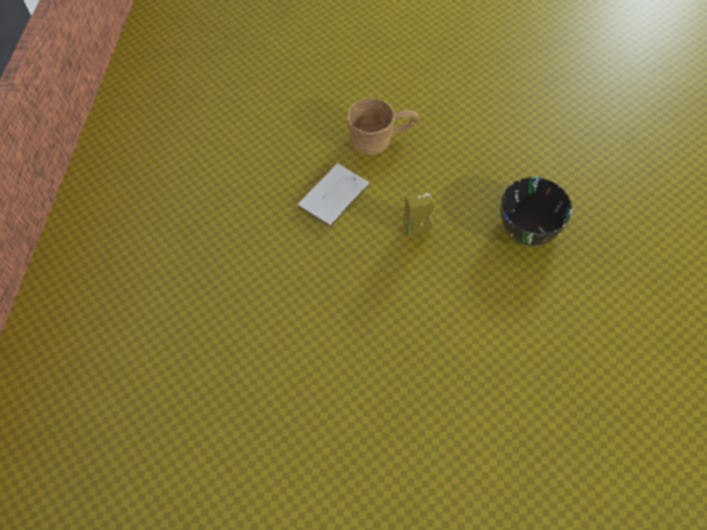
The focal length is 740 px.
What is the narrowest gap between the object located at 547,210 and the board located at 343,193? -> about 206 millimetres
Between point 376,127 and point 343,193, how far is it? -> about 142 millimetres
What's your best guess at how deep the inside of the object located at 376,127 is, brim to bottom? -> about 51 millimetres
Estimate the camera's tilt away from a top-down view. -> about 31°
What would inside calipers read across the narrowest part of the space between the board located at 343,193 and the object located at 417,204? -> about 85 millimetres
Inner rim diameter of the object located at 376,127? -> about 70 millimetres
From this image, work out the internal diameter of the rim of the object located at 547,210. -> about 98 millimetres
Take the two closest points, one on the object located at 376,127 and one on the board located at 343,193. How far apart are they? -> about 44 millimetres
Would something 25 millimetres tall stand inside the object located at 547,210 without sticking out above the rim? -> yes
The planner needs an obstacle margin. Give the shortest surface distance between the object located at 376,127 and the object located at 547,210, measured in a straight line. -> about 196 millimetres
